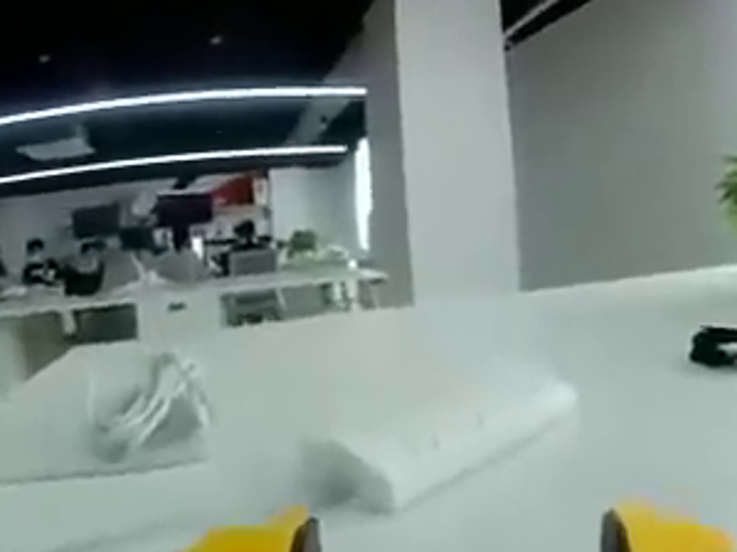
From the lens, pixel (82,284) is about 2.61 m away.
The Euclidean distance from pixel (97,129) to pixel (472,70) measures 3.89 m.
The front-to-back separation from pixel (462,16) back to pixel (97,129) is 1.87 m.
